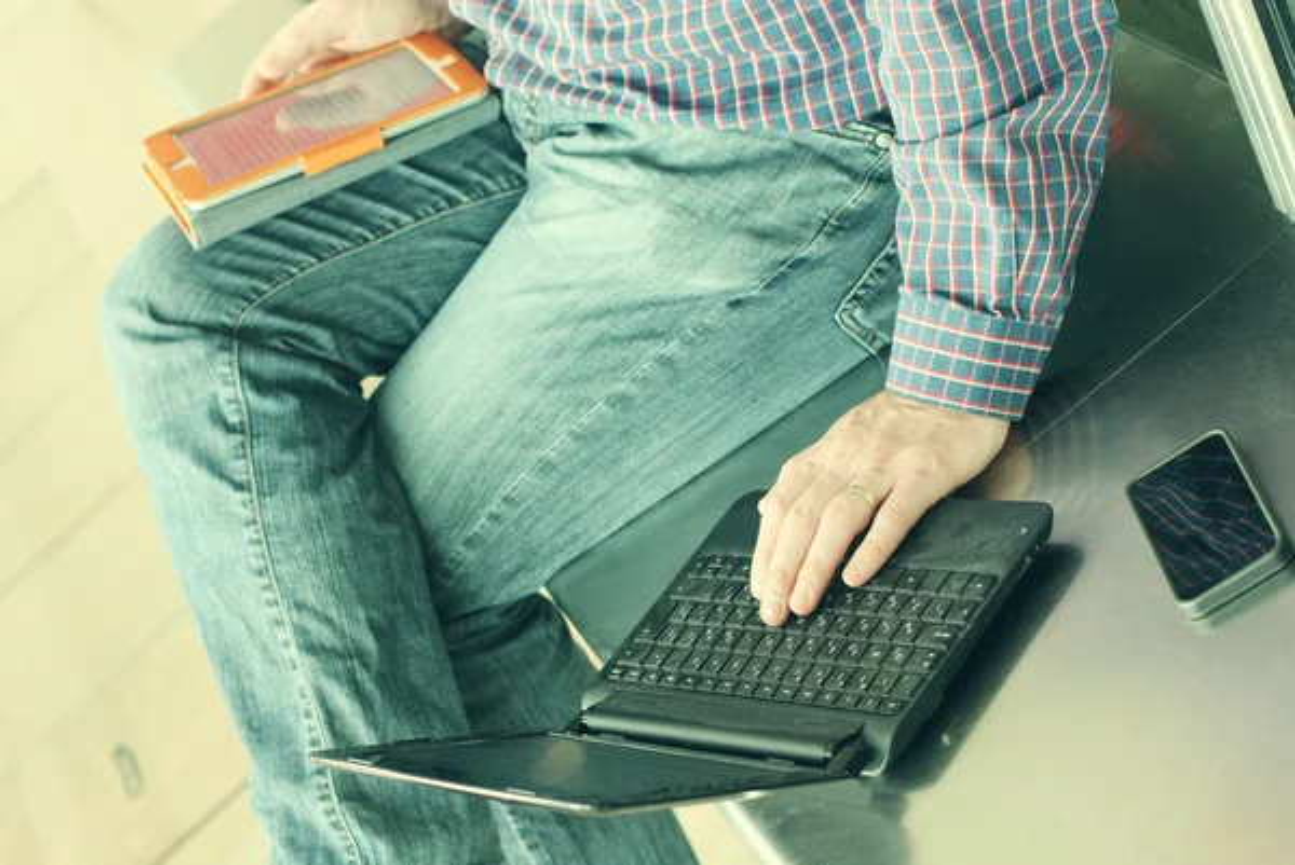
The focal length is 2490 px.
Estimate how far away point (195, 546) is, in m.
1.50
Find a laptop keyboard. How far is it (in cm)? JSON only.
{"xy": [810, 648], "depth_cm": 124.4}
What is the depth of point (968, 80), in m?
1.32
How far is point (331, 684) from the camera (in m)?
1.44
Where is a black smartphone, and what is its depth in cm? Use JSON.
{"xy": [1207, 525], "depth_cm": 120.2}
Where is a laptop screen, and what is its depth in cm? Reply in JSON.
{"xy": [581, 773], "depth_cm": 119.6}
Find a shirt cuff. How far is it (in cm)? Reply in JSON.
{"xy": [965, 359], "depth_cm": 134.5}
